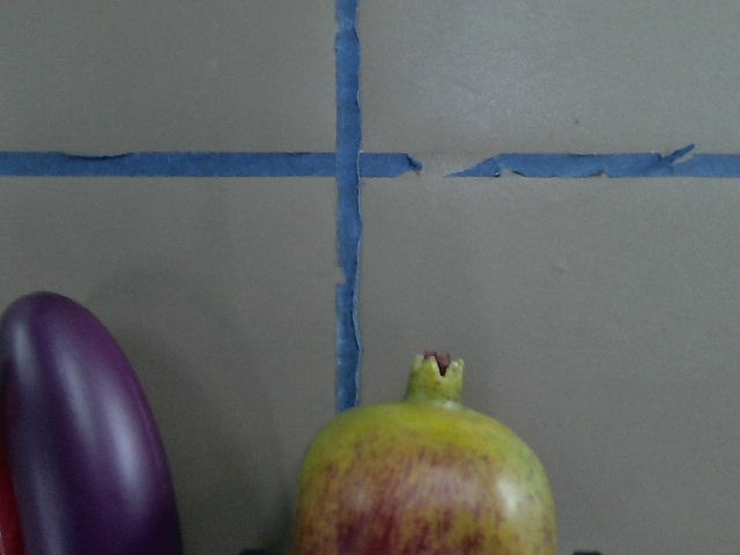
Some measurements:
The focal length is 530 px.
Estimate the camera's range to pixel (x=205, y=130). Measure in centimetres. 21.0 centimetres.
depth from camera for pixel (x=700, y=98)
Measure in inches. 8.6 inches.
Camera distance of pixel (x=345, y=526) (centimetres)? 12.1 centimetres.
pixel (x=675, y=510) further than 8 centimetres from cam Yes.
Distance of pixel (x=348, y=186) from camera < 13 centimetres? No.
